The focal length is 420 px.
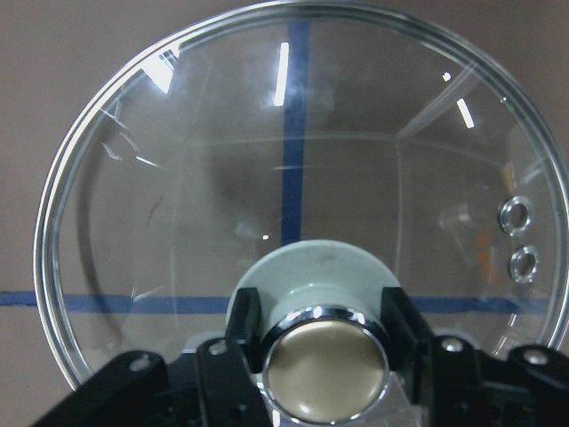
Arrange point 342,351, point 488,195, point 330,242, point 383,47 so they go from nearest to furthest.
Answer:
point 342,351
point 330,242
point 383,47
point 488,195

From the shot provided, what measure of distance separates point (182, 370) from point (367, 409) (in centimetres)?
5.7

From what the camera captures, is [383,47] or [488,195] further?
[488,195]

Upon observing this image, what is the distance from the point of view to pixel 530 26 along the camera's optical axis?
189mm

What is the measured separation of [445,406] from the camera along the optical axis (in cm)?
8.0

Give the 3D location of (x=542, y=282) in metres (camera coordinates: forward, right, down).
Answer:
(0.218, 0.132, 0.037)

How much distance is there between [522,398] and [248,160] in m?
0.145

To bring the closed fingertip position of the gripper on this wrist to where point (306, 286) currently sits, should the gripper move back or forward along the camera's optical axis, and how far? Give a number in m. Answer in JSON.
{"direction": "back", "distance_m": 0.020}

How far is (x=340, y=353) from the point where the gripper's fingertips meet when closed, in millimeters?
38

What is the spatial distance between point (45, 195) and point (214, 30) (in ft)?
0.347

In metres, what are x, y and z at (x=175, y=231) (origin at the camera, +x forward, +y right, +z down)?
(0.206, -0.058, 0.010)

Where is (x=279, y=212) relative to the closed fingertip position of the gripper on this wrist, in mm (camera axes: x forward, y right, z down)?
(48, -17, -39)

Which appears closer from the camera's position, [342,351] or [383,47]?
[342,351]

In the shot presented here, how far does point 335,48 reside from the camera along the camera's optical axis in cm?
18.3

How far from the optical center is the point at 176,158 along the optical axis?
193 millimetres

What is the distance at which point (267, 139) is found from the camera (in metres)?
0.197

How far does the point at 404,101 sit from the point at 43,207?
17.1 cm

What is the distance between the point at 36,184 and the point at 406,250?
185 mm

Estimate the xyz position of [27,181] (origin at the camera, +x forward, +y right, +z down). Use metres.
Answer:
(0.197, -0.126, -0.015)

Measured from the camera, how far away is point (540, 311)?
8.83 inches

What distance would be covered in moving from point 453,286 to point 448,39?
124 millimetres

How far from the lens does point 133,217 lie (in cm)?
19.9

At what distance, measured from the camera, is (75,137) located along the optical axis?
0.614ft

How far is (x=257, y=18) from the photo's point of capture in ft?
0.588

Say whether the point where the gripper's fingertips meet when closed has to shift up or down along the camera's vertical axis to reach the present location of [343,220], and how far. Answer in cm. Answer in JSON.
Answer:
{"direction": "up", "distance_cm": 3.5}

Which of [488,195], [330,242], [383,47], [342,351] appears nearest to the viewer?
[342,351]
